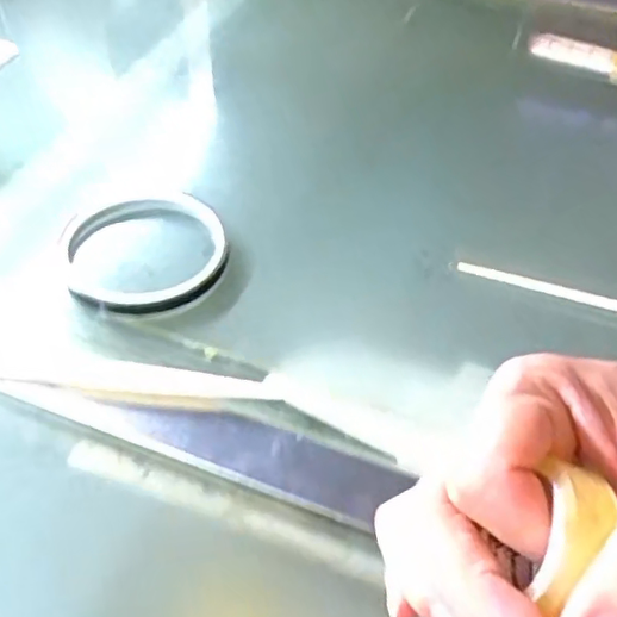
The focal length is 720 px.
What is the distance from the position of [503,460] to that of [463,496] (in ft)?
0.043

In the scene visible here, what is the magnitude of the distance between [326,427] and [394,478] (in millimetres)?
39

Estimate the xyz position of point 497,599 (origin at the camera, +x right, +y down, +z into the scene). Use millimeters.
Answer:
(41, 63, 155)

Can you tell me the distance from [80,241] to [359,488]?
7.84 inches

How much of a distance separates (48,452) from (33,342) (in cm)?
6.0

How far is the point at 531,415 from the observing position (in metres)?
0.177

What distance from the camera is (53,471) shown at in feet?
0.978

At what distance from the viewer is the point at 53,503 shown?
0.958ft

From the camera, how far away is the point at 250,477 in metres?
0.289

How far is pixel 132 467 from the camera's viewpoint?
0.972 feet

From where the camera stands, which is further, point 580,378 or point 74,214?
point 74,214

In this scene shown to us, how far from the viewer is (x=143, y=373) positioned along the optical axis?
31.4 cm

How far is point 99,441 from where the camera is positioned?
302 millimetres

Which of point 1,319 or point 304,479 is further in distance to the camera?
point 1,319

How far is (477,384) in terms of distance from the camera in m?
0.342

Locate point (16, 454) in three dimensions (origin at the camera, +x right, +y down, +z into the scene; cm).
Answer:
(-12.2, 6.1, 30.1)

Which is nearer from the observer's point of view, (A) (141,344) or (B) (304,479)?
(B) (304,479)

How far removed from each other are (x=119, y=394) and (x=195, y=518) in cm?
6.7

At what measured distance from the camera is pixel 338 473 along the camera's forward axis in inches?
11.40

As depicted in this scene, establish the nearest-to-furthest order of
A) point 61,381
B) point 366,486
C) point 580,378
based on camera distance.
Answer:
1. point 580,378
2. point 366,486
3. point 61,381

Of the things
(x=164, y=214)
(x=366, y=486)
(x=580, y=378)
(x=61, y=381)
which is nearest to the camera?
(x=580, y=378)

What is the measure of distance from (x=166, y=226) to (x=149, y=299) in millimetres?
59

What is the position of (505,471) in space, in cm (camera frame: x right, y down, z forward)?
(4.6, 3.8, 16.5)
